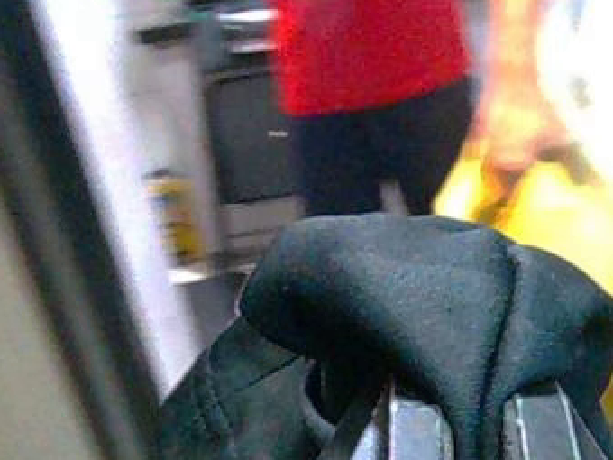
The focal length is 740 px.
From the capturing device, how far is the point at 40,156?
3.118ft

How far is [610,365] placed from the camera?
98mm

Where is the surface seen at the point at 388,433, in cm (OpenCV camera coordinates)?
(0.8, 2.1, 7.5)

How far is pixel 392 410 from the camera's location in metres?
0.08

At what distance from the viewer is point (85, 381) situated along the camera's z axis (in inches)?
36.67

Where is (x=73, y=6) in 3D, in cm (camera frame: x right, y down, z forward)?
(-30.3, -29.1, 101.2)

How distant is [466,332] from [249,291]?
3.9 centimetres

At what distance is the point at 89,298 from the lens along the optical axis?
1005mm

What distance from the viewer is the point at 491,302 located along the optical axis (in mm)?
86

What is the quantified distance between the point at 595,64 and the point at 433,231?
2.563 ft

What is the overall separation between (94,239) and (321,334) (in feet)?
3.06

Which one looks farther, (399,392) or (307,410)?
(307,410)

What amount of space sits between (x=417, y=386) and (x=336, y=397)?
31 mm

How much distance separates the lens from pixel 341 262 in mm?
94

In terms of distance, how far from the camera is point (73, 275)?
0.99m

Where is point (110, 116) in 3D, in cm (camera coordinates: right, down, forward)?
(-27.2, -15.7, 107.1)

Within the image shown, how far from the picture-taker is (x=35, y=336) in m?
0.93

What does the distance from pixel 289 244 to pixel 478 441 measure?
4.0 centimetres
